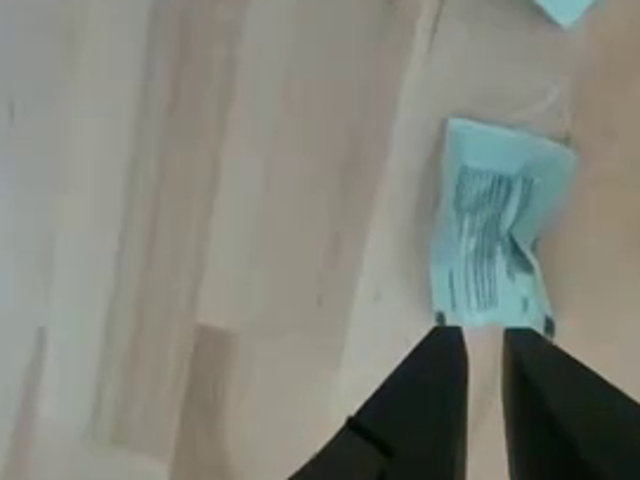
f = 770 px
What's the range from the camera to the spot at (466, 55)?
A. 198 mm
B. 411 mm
A
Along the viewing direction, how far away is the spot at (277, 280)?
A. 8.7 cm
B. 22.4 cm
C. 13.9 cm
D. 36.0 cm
B
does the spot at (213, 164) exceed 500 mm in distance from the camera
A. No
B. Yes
A
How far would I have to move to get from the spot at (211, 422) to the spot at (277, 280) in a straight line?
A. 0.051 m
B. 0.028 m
A
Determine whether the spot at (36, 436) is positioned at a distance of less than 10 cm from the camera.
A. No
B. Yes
A
